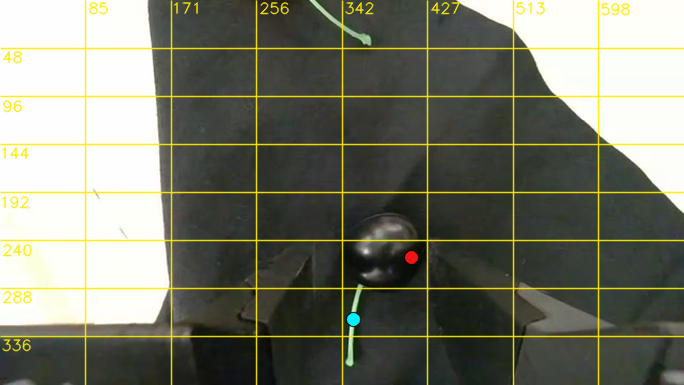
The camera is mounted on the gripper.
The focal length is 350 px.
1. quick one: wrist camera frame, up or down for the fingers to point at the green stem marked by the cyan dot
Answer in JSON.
{"estimate": "down"}
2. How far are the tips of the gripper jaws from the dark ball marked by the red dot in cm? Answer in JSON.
{"estimate_cm": 1.1}
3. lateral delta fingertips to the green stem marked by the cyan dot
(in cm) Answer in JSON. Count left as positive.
{"left_cm": 0.7}
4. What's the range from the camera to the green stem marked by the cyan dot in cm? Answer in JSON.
{"estimate_cm": 12.0}
